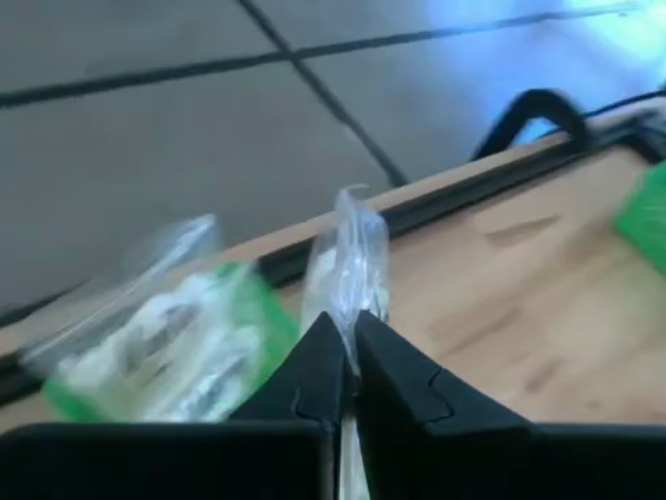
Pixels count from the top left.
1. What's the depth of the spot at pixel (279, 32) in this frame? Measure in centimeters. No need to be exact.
208 cm
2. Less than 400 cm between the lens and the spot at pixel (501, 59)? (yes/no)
yes
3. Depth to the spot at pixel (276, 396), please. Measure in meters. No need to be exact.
0.06 m
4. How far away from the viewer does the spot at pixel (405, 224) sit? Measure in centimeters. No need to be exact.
37 cm
